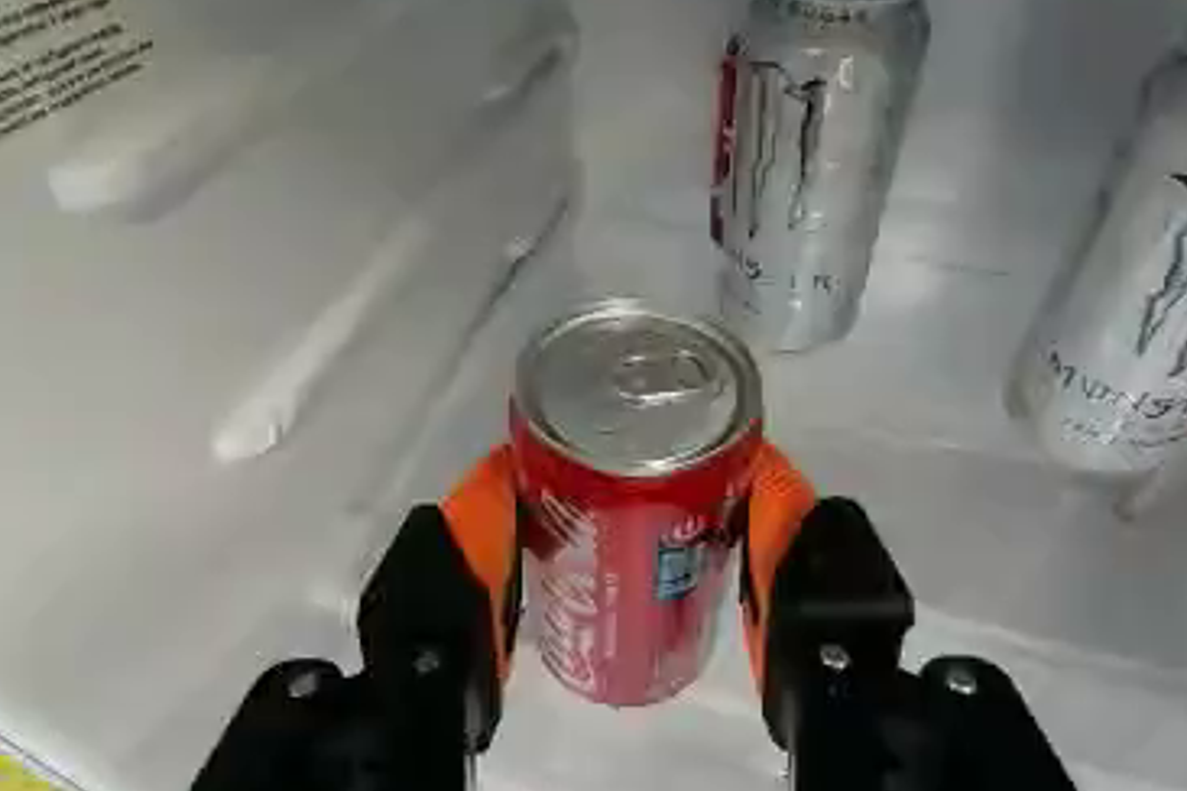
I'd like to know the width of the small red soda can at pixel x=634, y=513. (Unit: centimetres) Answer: 4.7 cm.
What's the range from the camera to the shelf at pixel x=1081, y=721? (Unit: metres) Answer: 0.379 m.
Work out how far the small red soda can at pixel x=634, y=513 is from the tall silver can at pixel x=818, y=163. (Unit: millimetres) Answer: 175 mm.
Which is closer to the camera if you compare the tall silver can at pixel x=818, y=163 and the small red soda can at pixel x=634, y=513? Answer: The small red soda can.
